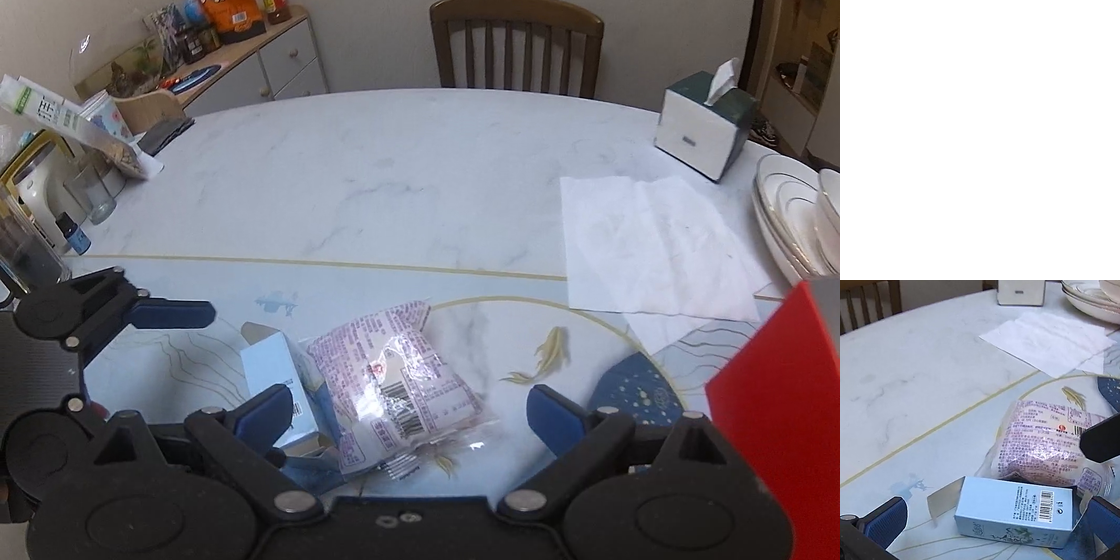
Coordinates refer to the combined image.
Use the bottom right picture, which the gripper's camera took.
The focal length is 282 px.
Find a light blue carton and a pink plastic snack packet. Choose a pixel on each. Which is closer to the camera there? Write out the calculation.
Light blue carton: at (1016, 513), depth ≈ 15.9 cm
Pink plastic snack packet: at (1038, 445), depth ≈ 18.5 cm
Depths: 15.9 < 18.5
Closer to the camera: light blue carton
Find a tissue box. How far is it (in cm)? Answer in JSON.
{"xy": [1021, 281], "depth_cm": 45.5}
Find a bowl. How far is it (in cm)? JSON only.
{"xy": [1110, 291], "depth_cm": 42.1}
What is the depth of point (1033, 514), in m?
0.159
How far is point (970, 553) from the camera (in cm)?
17.0
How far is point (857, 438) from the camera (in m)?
0.242
